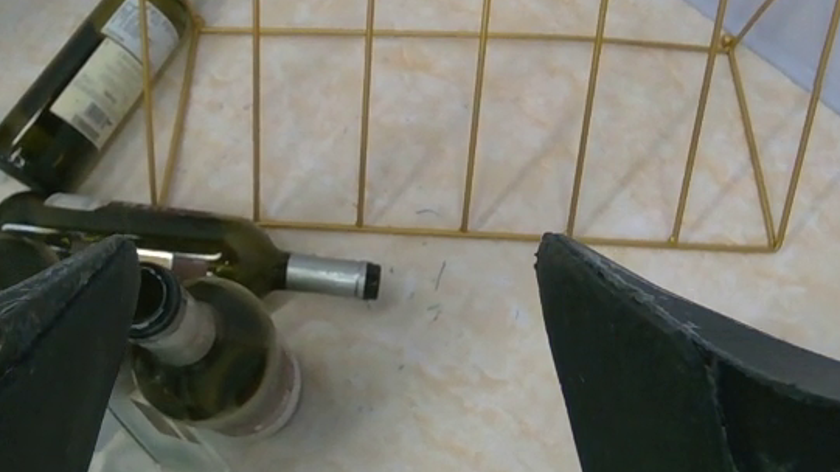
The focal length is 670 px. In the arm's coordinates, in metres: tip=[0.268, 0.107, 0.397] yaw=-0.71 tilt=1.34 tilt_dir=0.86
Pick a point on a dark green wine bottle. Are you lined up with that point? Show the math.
Dark green wine bottle: pixel (205, 242)
Spot straight below the gripper: (340, 426)
Gap right in the image ~ -0.098 m
Gap up in the image ~ 0.117 m
Image right, in the arm's axes = (cos(yaw), sin(yaw)) = (cos(-0.71), sin(-0.71)) = (0.758, -0.652)
Image up, in the arm's axes = (-sin(yaw), cos(yaw)) = (0.652, 0.758)
Move = gap right * image right + gap up * image up = -0.098 * (0.758, -0.652) + 0.117 * (0.652, 0.758) = (0.002, 0.153) m
Target = tip + move = (0.268, 0.107) + (0.002, 0.153) = (0.270, 0.260) m
Distance to move = sqrt(0.002**2 + 0.153**2) = 0.153 m
Lined up (within 0.02 m)? 0.153 >= 0.02, so no
